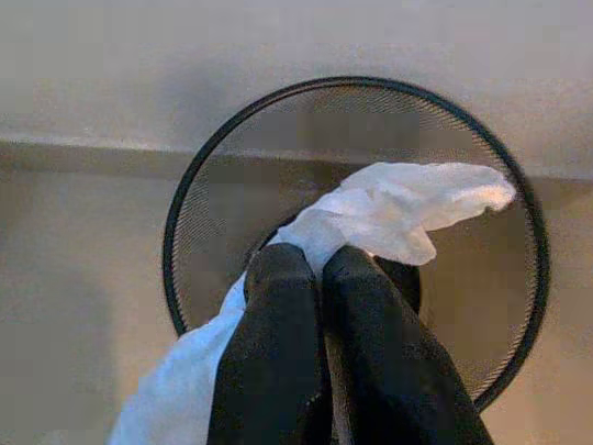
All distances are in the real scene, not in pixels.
Now find how far point column 415, row 30 is from point column 347, row 442. Roughly is fine. Reply in plain English.
=> Straight-line distance, point column 347, row 442 to point column 415, row 30: 0.27 meters.
Which sits in front relative to the camera, point column 289, row 11 or point column 153, row 114? Reply in plain English.
=> Depth-wise, of point column 289, row 11 and point column 153, row 114, the nearer is point column 289, row 11.
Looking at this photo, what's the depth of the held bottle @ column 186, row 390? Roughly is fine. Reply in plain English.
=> I don't see a held bottle.
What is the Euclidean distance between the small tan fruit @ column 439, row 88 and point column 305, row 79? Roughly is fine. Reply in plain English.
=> I'd need a view that shows the small tan fruit, and this one doesn't.
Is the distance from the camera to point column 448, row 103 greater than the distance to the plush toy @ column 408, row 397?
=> This image doesn't seem to have a plush toy in it.
